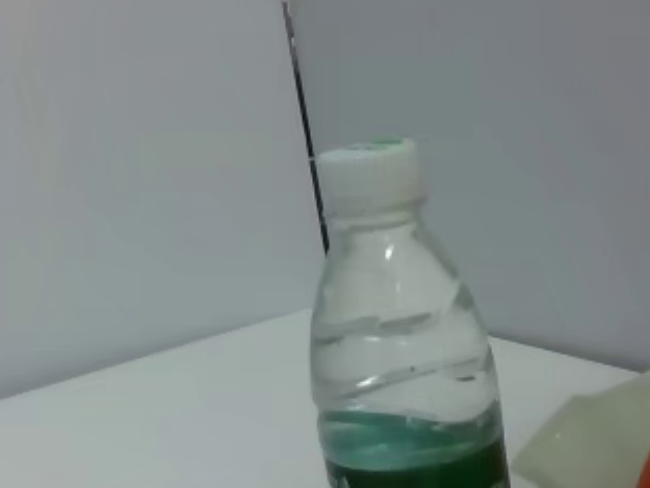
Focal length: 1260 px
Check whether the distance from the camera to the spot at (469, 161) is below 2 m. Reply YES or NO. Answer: YES
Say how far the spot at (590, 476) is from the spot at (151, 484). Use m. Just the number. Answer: 0.258
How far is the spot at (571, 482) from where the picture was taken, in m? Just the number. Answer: 0.451
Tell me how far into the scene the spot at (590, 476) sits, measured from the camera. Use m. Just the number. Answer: 0.461
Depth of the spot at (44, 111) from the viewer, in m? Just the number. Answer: 0.845
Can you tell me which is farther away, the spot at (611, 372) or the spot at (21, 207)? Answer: spot at (21, 207)
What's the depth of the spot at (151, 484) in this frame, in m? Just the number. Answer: 0.636
